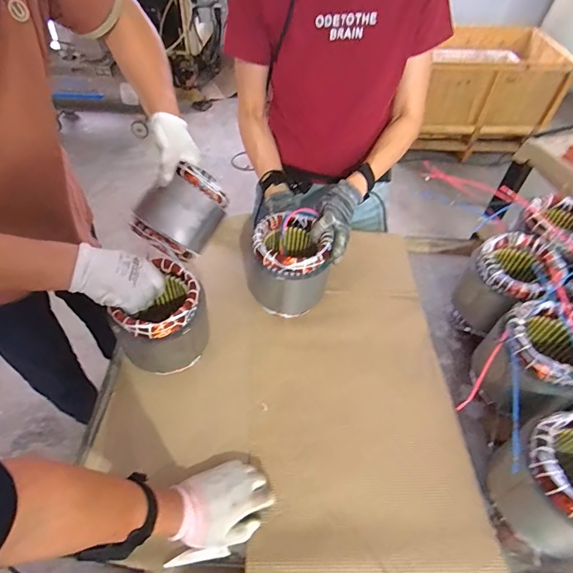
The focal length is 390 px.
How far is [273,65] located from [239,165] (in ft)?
6.220

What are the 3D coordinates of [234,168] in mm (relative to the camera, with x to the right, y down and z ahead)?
(-356, -796, 2644)

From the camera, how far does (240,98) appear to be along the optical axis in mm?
862

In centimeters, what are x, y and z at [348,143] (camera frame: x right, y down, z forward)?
(13.4, -31.1, 85.5)

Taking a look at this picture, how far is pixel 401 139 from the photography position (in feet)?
2.727

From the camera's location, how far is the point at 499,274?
2.264 feet

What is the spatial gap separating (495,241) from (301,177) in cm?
41.0

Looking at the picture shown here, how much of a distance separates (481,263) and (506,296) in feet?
0.246

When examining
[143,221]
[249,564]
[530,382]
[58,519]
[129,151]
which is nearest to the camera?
[58,519]

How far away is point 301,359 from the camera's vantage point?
735 millimetres

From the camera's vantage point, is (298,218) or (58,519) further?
(298,218)

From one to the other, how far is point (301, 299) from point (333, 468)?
0.306 m

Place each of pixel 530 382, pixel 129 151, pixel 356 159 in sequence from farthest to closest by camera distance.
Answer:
pixel 129 151 → pixel 356 159 → pixel 530 382

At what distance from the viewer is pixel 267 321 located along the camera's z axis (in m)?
0.780

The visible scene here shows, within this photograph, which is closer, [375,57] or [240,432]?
[240,432]

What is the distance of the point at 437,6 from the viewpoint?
0.740 metres

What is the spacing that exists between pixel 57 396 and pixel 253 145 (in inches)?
37.10

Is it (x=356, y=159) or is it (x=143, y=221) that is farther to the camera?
(x=356, y=159)

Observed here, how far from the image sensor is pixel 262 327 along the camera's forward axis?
30.32 inches

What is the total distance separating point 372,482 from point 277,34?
834mm

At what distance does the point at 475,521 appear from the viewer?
0.558 metres

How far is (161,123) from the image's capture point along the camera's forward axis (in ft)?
2.337

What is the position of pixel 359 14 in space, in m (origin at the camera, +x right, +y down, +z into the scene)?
(0.130, -0.483, 0.705)
